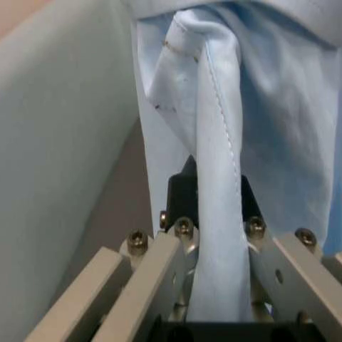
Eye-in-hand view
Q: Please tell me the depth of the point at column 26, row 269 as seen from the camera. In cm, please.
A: 54.6 centimeters.
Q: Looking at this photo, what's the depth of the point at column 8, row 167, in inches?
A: 19.7 inches.
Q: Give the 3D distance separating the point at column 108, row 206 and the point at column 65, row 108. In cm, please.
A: 23.3 centimeters.
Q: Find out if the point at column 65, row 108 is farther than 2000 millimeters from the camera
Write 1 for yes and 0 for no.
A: 0
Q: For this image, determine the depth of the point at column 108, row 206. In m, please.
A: 0.688 meters.
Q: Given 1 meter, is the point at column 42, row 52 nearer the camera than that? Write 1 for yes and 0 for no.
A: 1
